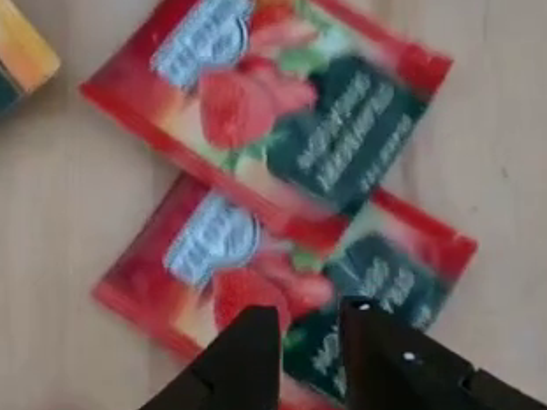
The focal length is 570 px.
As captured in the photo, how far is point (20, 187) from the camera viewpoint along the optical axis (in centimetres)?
14.8

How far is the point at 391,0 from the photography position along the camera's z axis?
0.528 ft

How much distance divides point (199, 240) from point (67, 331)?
0.041m

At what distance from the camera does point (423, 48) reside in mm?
157

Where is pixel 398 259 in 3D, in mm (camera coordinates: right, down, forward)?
(31, 14, 145)

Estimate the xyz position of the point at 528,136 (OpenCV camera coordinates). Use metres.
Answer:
(0.069, -0.018, 0.157)

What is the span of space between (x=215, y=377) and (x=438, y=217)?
97 millimetres

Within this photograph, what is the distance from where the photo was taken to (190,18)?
0.149 meters

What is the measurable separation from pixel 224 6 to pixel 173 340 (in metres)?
0.086

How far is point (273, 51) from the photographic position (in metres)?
0.150

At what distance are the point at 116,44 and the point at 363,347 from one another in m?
0.108

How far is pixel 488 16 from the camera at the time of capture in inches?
6.37

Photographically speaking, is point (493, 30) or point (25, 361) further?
point (493, 30)

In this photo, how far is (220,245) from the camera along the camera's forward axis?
0.465 feet

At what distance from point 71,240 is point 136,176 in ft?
0.076

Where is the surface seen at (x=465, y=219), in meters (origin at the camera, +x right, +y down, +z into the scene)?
(0.050, 0.004, 0.153)

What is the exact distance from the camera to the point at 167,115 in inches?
5.64

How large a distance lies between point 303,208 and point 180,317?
0.040 m

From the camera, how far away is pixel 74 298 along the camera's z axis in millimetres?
144
